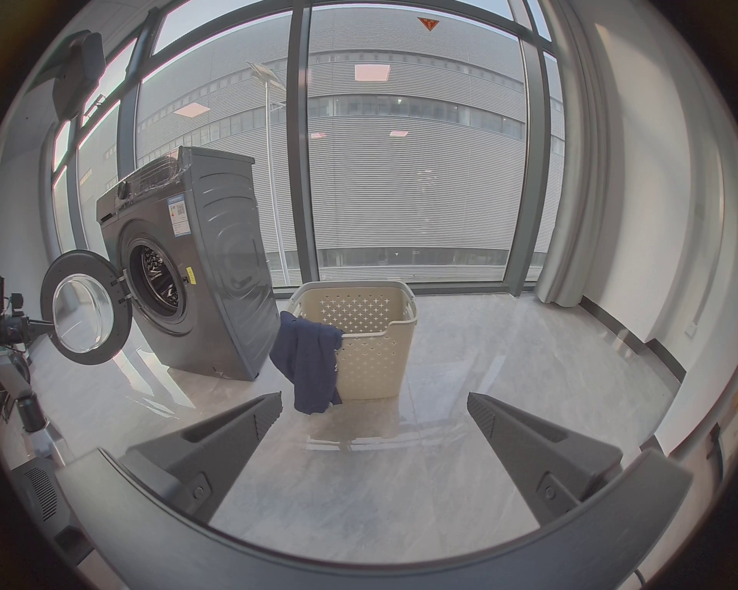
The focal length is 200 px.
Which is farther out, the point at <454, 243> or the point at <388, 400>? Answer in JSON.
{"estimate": "point at <454, 243>"}
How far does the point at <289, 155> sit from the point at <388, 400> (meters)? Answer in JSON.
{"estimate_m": 1.197}
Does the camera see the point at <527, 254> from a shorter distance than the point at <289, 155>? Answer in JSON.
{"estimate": false}
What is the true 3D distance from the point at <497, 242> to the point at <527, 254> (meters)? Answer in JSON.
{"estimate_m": 0.236}
